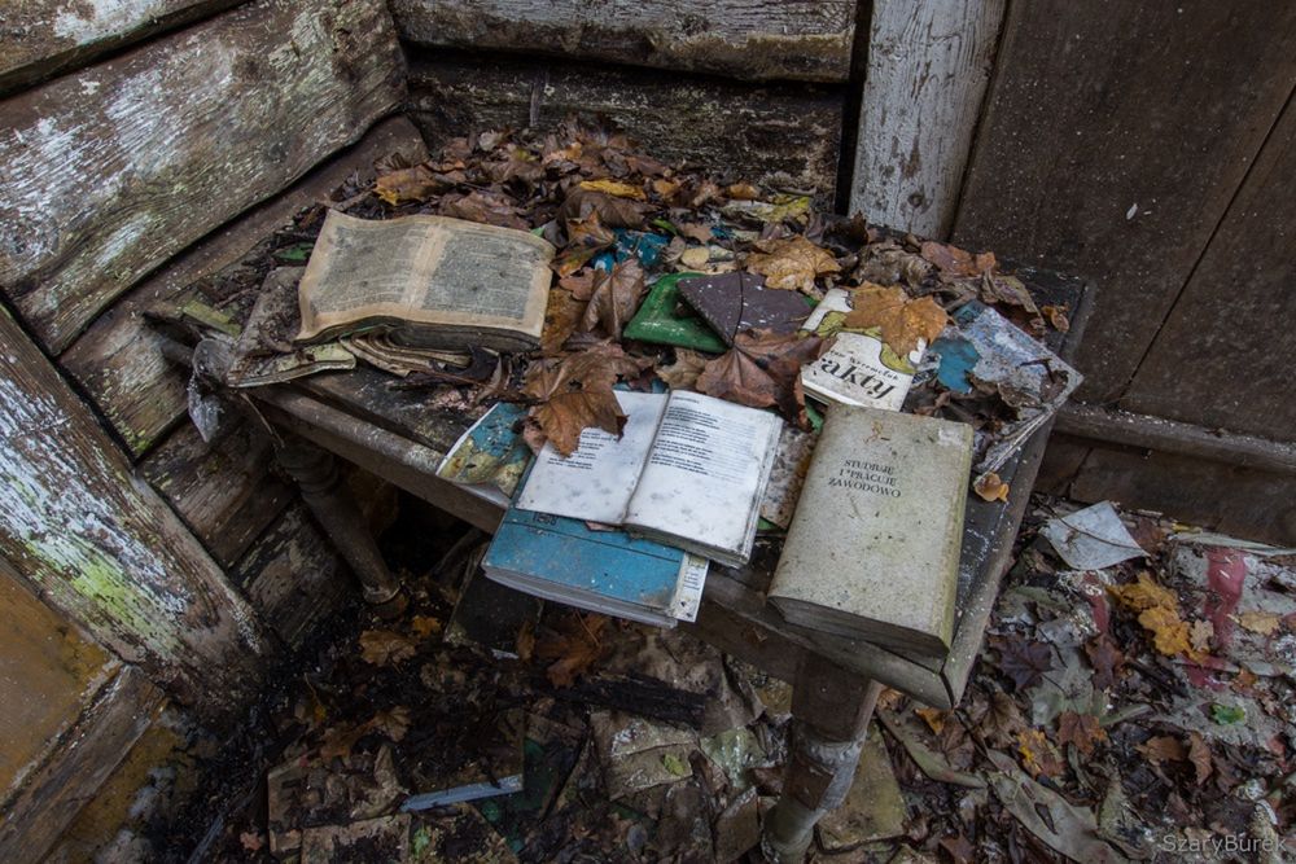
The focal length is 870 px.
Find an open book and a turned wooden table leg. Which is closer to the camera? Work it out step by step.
Open book: at (668, 473), depth: about 83.2 cm
Turned wooden table leg: at (341, 521), depth: about 134.6 cm
Comparison: 83.2 < 134.6
Answer: open book
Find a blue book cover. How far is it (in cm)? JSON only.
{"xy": [594, 568], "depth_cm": 80.4}
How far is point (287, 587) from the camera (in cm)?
140.7
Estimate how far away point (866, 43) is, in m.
1.166
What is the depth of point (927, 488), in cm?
79.0
